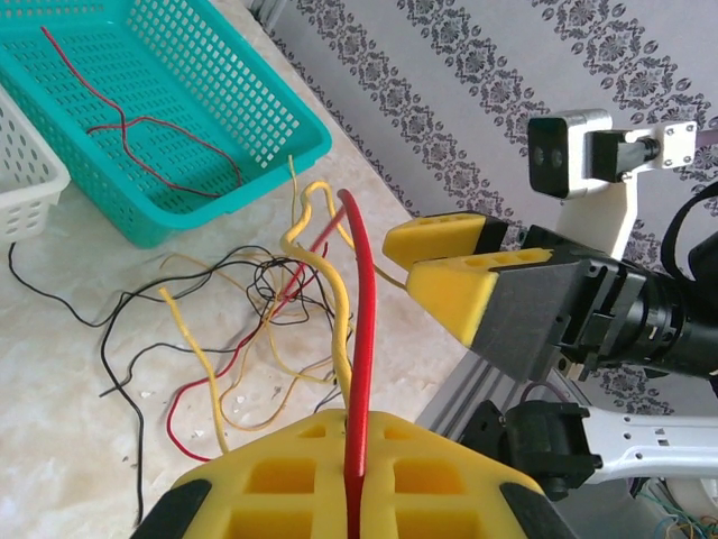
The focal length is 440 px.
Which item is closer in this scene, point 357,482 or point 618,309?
point 357,482

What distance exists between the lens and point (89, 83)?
1.567 feet

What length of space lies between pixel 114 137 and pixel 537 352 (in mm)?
466

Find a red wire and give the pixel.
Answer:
(122, 117)

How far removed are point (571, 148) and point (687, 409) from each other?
65.8cm

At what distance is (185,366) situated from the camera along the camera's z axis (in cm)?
39.4

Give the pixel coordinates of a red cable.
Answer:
(361, 325)

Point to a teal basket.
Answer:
(224, 190)

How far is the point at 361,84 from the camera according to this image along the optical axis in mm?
770

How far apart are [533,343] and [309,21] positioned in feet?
2.545

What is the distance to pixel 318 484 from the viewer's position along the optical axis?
0.212 ft

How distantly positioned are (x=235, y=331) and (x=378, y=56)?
1.761 feet

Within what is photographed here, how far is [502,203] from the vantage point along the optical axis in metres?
0.705

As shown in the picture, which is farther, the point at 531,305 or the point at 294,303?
the point at 294,303

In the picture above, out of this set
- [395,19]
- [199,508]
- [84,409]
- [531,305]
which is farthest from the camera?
[395,19]

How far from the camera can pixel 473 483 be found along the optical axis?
0.210 feet

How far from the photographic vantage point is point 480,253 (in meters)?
0.269

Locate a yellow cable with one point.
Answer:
(324, 271)

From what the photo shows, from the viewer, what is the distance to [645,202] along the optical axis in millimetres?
591

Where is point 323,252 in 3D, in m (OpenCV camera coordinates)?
(-0.035, -0.027, 0.563)

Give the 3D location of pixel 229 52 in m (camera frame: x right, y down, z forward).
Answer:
(-0.143, -0.258, 0.512)
